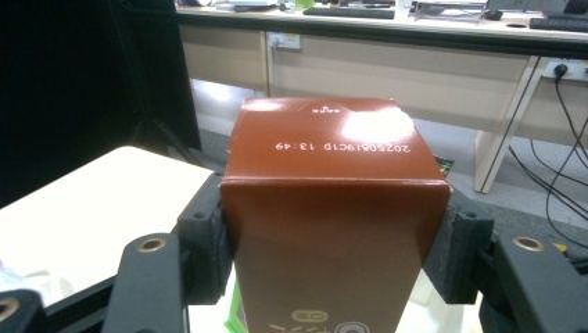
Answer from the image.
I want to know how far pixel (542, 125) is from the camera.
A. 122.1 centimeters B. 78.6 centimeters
A.
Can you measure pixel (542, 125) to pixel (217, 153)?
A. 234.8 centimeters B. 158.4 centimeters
B.
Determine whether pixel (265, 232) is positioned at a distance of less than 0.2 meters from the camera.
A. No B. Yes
B.
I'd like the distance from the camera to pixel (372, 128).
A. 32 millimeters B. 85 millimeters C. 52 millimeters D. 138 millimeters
B.
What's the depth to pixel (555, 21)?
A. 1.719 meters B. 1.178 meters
B.
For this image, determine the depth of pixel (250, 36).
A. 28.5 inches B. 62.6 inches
B.
